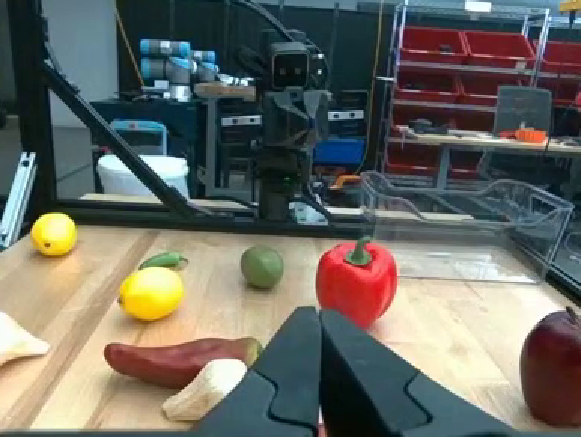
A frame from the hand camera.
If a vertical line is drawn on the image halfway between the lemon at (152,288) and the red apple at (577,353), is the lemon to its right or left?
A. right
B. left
B
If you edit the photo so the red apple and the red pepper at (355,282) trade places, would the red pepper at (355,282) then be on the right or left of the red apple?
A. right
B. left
A
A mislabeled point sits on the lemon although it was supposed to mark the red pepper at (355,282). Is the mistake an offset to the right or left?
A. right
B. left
B
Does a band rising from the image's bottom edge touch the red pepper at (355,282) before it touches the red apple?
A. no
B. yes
A
